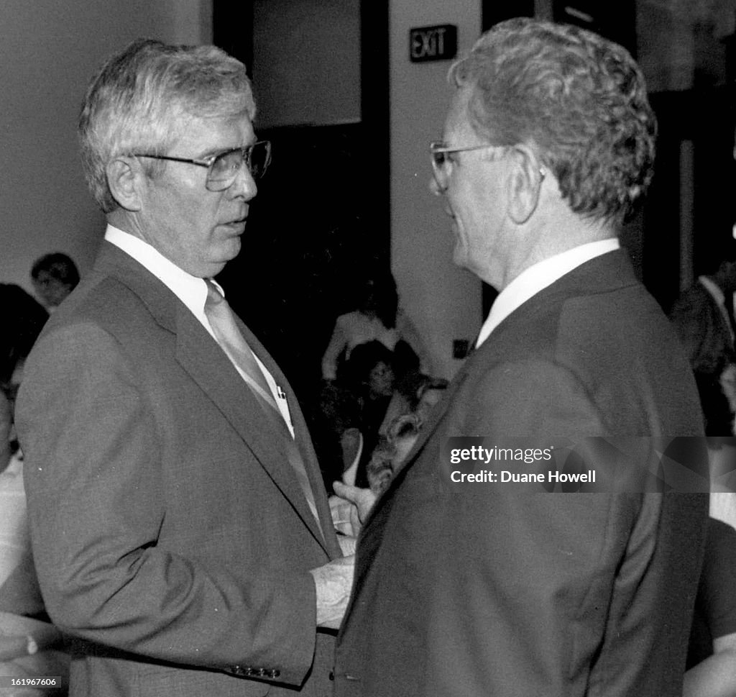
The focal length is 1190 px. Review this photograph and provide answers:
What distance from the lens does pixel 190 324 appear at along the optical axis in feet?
5.97

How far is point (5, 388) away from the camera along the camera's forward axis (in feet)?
12.0

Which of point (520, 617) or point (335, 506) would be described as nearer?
point (520, 617)

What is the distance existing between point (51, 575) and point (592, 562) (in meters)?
0.76

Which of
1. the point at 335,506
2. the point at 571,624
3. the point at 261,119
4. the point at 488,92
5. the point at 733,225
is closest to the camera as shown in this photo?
the point at 571,624

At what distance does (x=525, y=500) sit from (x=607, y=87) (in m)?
0.53

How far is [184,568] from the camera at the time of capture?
5.41 ft

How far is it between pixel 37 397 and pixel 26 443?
67 mm

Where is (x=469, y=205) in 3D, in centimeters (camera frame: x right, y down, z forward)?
(13, -18, 152)

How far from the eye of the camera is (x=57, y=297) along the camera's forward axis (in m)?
6.59

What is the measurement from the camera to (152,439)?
1.67m

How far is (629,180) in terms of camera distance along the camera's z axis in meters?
1.48

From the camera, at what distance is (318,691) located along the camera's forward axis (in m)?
1.80

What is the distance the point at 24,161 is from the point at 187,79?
17.6 ft

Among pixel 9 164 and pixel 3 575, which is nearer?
pixel 3 575

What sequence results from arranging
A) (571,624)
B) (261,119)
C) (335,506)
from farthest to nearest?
(261,119) > (335,506) > (571,624)

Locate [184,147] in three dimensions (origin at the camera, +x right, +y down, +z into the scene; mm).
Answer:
(-287, -315, 1860)

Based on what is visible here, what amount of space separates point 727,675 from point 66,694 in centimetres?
159

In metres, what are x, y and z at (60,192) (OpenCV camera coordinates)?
(-1.84, -0.93, 7.10)

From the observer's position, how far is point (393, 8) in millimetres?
6961

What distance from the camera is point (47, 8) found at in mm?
6984

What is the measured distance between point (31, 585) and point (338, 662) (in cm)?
155
